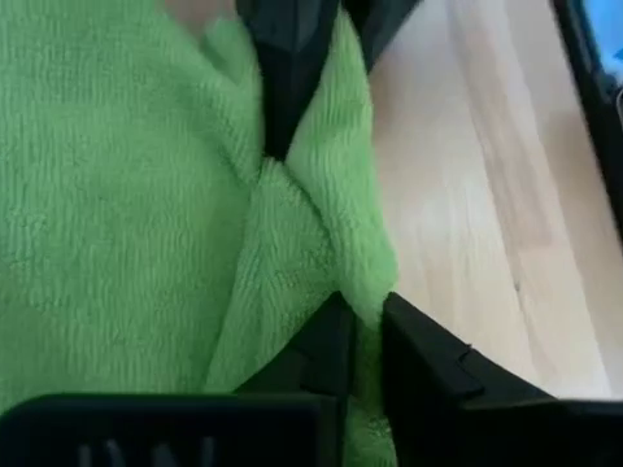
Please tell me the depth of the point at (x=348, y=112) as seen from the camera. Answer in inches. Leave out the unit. 5.0
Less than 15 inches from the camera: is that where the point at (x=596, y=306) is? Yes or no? yes
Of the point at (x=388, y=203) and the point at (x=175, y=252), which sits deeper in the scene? point at (x=388, y=203)
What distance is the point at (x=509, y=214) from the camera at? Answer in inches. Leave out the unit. 7.7
